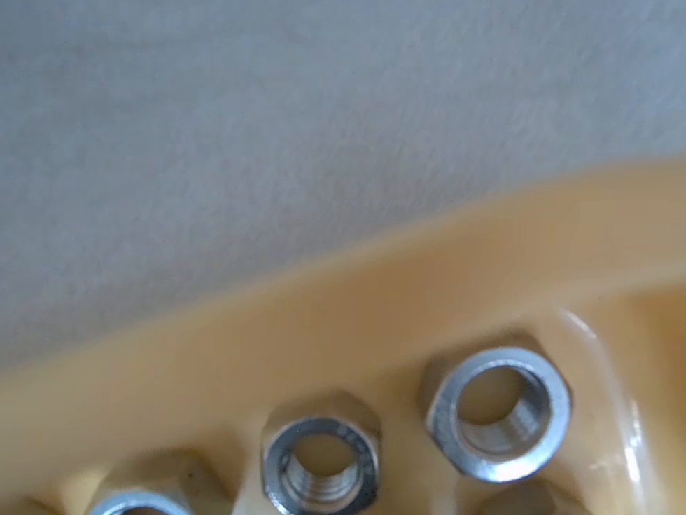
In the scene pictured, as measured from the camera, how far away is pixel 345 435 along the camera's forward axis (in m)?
0.084

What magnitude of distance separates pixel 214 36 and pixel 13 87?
0.036 metres

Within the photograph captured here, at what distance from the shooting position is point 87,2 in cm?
8.7

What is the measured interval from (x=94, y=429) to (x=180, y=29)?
7.2cm

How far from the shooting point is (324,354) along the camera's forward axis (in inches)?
3.58

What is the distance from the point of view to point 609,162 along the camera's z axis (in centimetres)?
8.7

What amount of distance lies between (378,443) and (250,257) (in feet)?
0.134

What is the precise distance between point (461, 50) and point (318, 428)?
0.223 ft

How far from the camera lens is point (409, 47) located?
0.086m

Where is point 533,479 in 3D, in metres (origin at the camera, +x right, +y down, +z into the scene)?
(0.040, 0.044, 0.093)

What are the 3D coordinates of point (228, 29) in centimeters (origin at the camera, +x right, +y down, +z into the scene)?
(-1.9, -3.6, 8.7)

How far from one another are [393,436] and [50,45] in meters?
0.091

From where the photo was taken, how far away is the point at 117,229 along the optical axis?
0.092 metres

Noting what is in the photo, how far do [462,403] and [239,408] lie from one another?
44 millimetres

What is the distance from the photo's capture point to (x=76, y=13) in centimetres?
8.7

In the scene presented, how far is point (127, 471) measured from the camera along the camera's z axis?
3.56 inches

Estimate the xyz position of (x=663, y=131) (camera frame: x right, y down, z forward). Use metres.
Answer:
(0.059, -0.021, 0.086)

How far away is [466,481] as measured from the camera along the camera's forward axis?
0.094 metres
